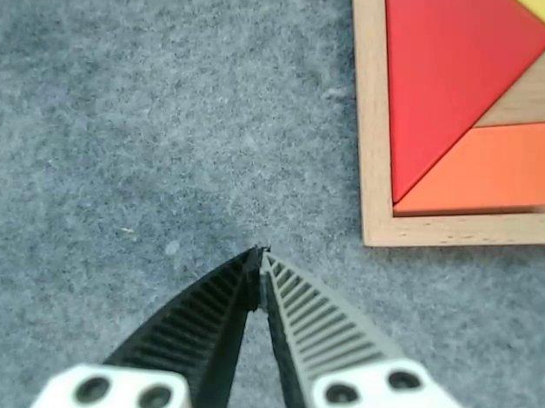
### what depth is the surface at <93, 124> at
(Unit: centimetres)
Around 15.3 centimetres.

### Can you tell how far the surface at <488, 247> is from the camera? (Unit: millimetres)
The surface at <488, 247> sits about 134 millimetres away.

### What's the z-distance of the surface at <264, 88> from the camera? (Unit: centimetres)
About 14.3 centimetres.

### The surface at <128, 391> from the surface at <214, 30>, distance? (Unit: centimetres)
Estimated: 12.2 centimetres.

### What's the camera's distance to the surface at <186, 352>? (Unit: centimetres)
Somewhere near 8.4 centimetres.

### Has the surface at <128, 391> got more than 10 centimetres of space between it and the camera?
No

